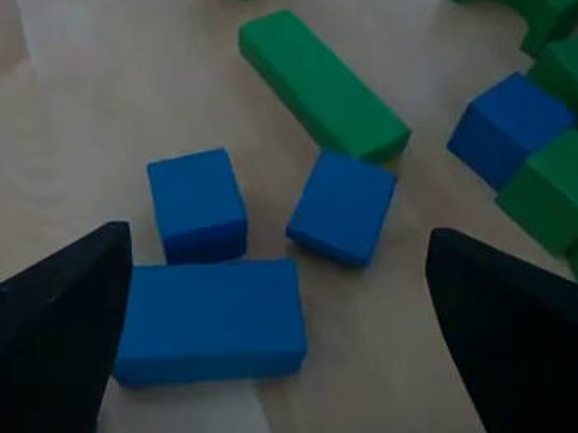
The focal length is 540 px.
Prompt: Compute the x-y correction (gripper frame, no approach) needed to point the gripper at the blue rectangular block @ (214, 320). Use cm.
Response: Move the gripper 1.4 cm left and 4.5 cm down.

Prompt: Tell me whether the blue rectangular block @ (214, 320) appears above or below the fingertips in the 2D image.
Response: In the 2D image, the blue rectangular block @ (214, 320) is below the fingertips.

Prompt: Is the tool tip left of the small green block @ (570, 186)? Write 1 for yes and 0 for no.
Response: 1

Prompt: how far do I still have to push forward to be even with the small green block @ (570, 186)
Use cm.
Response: Looks like 7.4 cm.

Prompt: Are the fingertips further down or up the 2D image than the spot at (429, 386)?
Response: The fingertips are further up in the 2D image.

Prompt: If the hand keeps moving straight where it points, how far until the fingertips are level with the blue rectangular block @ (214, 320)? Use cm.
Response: 3.5 cm more.

